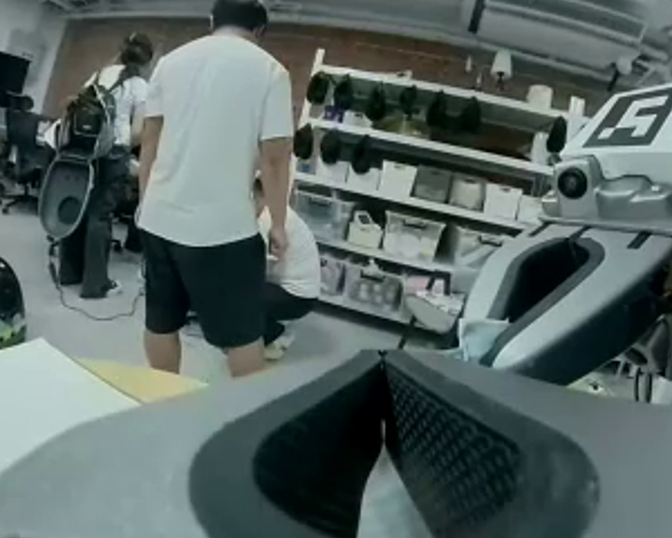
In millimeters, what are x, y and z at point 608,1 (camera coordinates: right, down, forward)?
(2067, -1935, 1533)

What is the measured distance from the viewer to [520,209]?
2187mm

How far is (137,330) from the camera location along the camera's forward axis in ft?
6.316

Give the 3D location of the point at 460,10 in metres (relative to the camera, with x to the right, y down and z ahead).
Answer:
(1.177, -2.468, 2.490)

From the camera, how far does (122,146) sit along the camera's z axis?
6.251 feet

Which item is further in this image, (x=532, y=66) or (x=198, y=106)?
(x=532, y=66)

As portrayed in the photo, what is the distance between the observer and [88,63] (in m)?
3.708

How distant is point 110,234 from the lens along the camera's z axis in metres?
2.077

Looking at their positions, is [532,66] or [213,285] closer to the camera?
[213,285]

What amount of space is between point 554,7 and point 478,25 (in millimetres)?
785

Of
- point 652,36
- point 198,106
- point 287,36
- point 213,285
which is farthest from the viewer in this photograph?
point 287,36

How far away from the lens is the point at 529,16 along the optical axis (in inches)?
73.84

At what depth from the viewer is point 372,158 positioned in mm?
2571

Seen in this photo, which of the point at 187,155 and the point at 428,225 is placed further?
the point at 428,225

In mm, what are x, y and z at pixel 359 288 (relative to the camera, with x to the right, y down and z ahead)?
(178, 150, 2639)

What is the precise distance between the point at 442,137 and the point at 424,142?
228mm

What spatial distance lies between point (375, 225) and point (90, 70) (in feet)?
15.025

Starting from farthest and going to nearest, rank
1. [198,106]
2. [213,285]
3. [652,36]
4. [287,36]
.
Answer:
[287,36] > [652,36] > [213,285] > [198,106]

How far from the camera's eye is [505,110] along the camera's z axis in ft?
7.210

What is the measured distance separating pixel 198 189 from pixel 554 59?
3237mm

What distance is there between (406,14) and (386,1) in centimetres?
25.7

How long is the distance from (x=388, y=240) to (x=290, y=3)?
9.090ft

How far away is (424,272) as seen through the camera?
2.485 m
